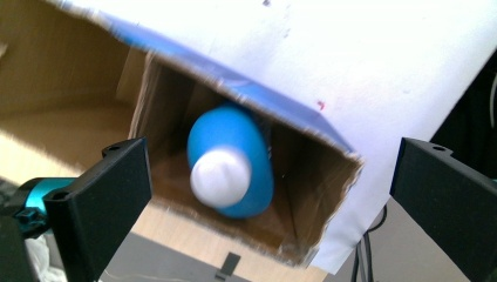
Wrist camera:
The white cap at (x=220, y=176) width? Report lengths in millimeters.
About 31 millimeters across.

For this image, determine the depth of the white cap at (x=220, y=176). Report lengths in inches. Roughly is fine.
5 inches or so.

